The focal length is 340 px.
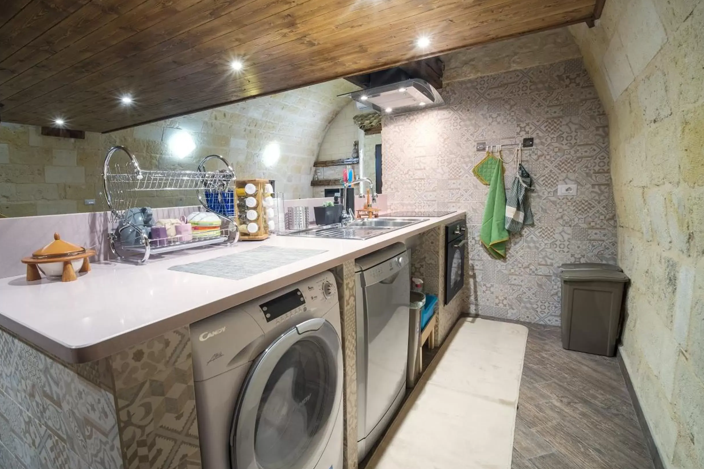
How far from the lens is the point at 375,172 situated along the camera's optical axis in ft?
21.1

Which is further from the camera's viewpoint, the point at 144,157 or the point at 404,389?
the point at 144,157

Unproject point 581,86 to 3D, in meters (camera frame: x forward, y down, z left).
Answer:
(2.79, -1.14, -1.75)

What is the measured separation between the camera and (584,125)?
2.80m

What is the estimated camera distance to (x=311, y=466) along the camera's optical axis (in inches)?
41.9

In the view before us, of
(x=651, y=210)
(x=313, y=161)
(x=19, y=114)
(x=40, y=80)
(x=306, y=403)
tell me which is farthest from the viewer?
(x=313, y=161)

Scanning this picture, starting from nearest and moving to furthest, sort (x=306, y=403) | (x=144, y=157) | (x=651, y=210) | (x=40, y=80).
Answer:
(x=306, y=403), (x=651, y=210), (x=40, y=80), (x=144, y=157)

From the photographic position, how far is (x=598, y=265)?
2.70m

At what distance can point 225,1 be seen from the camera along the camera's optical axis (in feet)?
5.66

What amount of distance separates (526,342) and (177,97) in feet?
12.8

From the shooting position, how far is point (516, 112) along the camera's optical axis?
9.87ft

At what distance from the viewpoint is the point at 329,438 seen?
1.17m

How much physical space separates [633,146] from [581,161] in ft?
2.99

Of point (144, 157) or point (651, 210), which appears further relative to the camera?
point (144, 157)

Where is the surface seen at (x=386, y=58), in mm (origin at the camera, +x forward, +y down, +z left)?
(2590, -1322, -244)

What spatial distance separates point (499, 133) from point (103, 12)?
9.70ft

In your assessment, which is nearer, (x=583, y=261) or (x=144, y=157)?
(x=583, y=261)

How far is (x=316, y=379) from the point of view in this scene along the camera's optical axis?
115 cm

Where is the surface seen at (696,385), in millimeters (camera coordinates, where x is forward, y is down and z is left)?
(1168, 482, -1087)

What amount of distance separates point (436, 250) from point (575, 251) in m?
1.31

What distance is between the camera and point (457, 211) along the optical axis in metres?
3.26

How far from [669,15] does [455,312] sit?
2.32 m

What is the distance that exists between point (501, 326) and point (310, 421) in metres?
2.40
